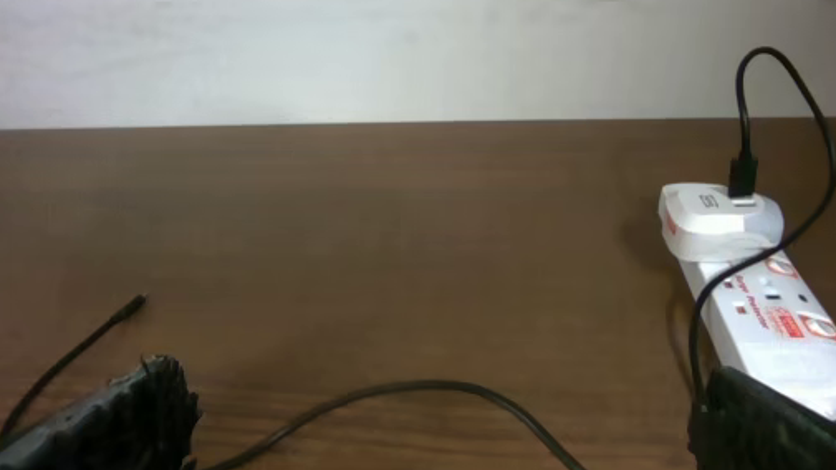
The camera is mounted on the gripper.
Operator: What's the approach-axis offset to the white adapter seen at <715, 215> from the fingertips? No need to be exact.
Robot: 23 centimetres
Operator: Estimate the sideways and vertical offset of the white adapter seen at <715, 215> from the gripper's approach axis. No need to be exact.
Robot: right: 17 centimetres, then down: 8 centimetres
